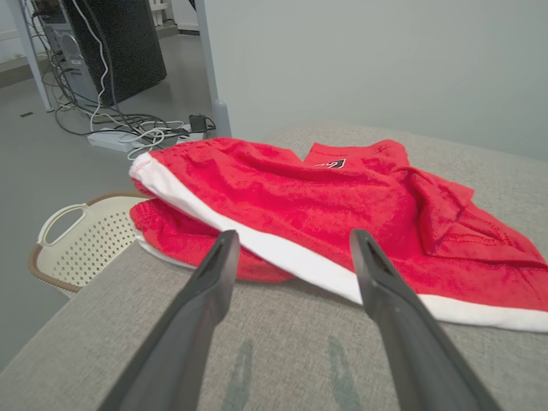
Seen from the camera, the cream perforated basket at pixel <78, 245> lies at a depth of 0.58 m.
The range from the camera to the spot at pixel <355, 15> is 0.52 m.
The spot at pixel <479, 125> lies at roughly 0.52 m from the camera.
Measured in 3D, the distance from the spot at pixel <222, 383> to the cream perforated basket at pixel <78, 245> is 0.56 m.
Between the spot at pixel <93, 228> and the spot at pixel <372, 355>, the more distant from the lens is the spot at pixel <93, 228>.
